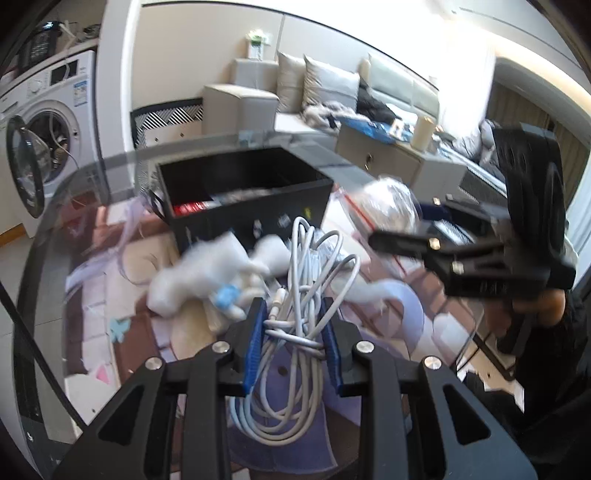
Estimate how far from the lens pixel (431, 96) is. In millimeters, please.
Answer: 2188mm
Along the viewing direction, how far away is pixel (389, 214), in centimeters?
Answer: 16.2cm
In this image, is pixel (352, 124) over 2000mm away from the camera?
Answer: No
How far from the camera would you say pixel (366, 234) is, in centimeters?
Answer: 16.0cm
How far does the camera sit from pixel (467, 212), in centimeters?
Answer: 16.1cm
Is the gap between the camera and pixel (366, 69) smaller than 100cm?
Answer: No
